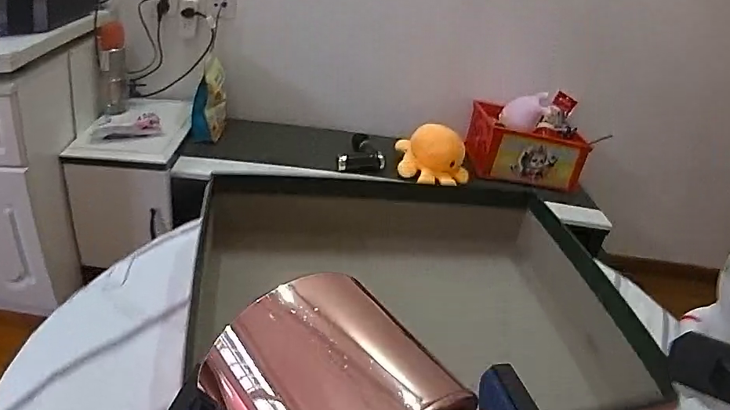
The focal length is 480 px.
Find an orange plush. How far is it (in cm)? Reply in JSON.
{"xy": [436, 150], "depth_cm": 117.3}
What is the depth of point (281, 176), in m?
0.364
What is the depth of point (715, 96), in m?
1.358
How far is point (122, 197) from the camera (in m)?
1.114
